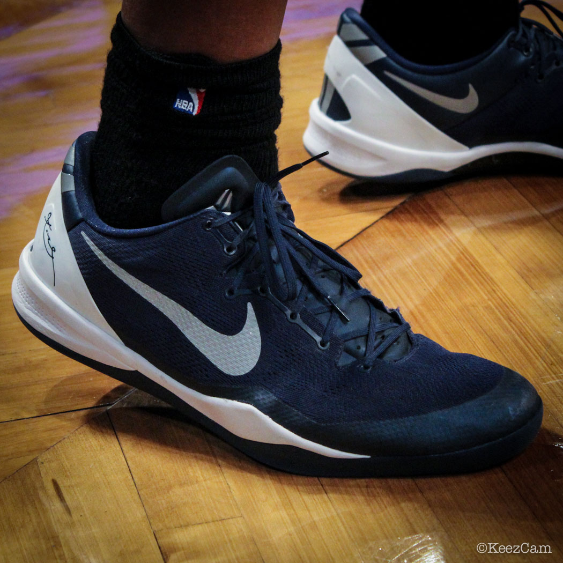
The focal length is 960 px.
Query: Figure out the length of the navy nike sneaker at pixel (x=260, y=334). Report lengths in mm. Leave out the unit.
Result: 300
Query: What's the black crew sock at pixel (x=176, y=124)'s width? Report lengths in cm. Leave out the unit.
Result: 9.4
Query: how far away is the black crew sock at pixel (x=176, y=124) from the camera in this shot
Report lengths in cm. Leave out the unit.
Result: 51.9
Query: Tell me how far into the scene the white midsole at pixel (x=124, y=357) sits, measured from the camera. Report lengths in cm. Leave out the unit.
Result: 56.9
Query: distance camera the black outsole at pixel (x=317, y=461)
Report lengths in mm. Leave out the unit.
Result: 552
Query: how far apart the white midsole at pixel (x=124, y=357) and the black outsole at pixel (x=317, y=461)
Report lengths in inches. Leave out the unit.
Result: 5.1
